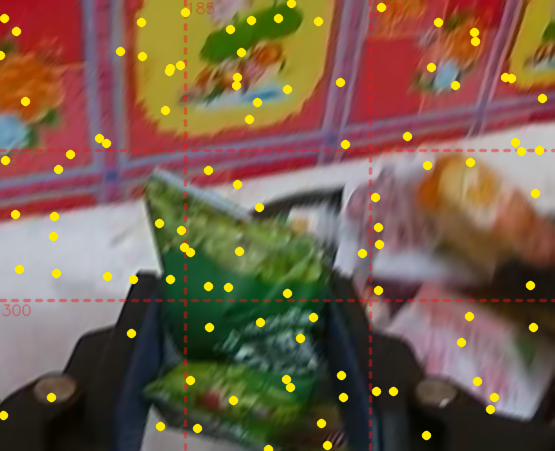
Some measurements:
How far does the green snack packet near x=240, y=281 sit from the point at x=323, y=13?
about 8.8in
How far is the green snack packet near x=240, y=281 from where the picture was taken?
about 4.2in
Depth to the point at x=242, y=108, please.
about 11.9in
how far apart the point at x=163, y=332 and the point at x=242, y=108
about 8.4in
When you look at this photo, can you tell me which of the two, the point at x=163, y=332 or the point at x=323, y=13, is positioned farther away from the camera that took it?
the point at x=323, y=13
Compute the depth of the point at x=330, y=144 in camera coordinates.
about 14.0in
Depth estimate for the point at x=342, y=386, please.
about 3.8in
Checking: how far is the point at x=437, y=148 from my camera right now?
about 14.8in
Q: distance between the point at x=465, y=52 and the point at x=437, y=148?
about 2.9in
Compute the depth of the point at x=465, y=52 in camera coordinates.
about 14.0in
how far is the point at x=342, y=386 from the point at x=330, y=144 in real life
about 10.8in
